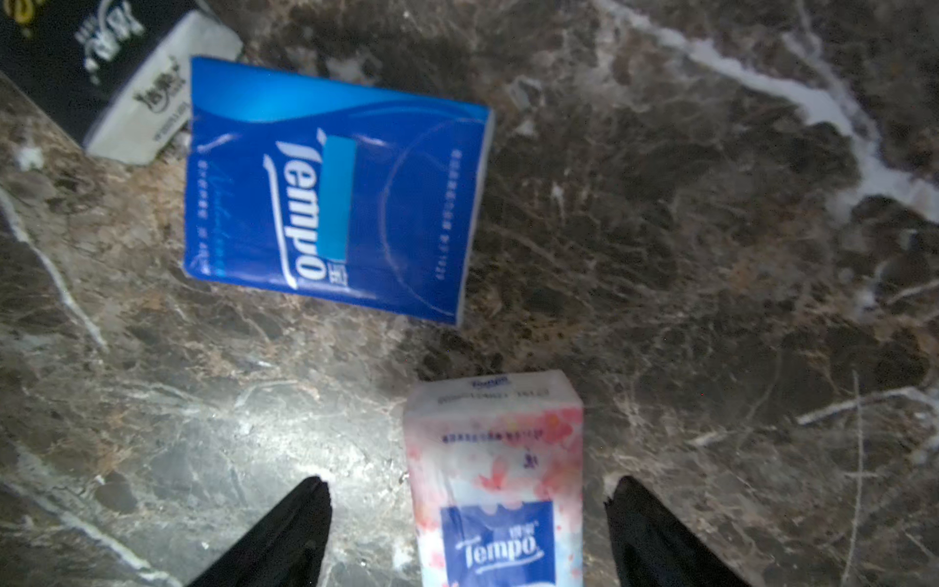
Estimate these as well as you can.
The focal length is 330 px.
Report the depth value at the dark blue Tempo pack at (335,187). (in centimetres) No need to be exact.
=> Roughly 8cm.
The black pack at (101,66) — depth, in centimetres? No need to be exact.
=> Maybe 8cm.
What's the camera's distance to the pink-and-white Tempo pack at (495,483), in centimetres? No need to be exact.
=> 10cm, roughly.
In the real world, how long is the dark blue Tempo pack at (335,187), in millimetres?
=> I'd guess 72mm.
